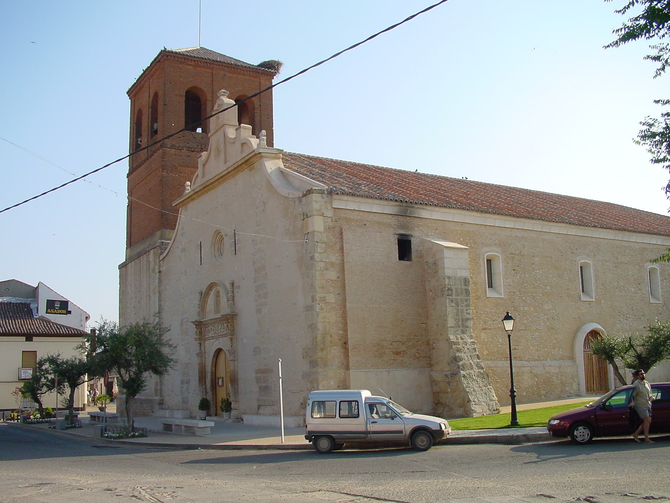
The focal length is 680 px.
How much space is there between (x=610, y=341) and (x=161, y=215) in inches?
837

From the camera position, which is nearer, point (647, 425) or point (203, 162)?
point (647, 425)

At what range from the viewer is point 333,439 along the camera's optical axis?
618 inches

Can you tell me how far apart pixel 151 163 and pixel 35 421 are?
46.6 feet

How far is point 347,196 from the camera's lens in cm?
2238

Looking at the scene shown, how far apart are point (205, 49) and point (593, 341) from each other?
82.9 feet

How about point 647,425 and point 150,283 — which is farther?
point 150,283

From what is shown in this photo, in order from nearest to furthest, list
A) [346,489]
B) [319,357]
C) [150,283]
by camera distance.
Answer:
[346,489] → [319,357] → [150,283]

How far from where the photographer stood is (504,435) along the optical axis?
16.1 meters

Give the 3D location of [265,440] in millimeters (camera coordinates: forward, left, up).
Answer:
(18484, 1912, -5172)

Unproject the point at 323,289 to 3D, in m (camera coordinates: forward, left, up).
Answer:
(21.36, 0.36, -1.22)

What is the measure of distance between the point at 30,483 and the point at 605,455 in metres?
10.7

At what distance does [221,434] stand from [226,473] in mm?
8221

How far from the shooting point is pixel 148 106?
35969 millimetres

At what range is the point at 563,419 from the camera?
15.1 meters

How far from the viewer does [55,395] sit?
45.0 metres

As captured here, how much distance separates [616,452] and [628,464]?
160cm

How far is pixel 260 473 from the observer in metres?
12.7

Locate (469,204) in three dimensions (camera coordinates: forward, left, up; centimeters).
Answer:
(2644, -525, 184)

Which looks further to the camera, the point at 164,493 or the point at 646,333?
the point at 646,333

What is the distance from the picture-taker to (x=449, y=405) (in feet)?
72.9

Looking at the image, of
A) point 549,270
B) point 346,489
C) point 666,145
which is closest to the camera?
point 346,489

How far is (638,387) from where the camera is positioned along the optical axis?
14.6 meters
